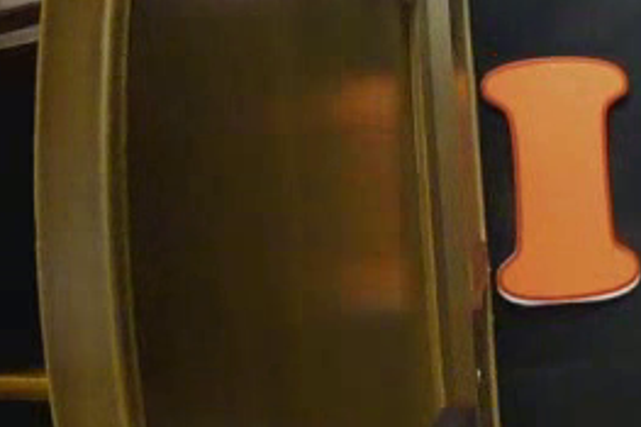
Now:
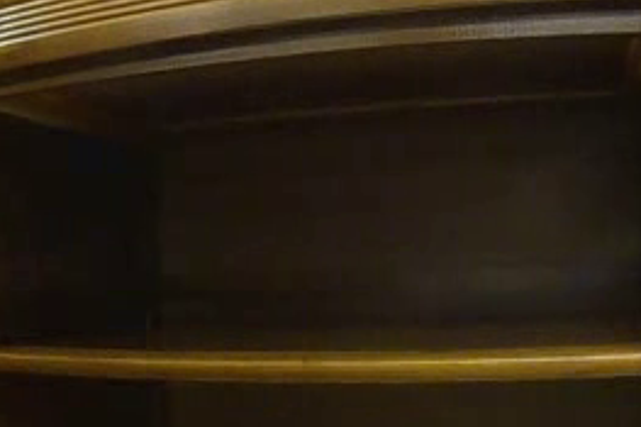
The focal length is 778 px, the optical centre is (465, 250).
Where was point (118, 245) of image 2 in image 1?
out of view
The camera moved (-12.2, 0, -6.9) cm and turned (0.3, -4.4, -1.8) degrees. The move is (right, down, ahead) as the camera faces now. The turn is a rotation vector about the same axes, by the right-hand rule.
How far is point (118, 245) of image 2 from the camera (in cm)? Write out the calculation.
Match in image 1: out of view, so can't triangulate
Depth by eye ≈ 74.9 cm
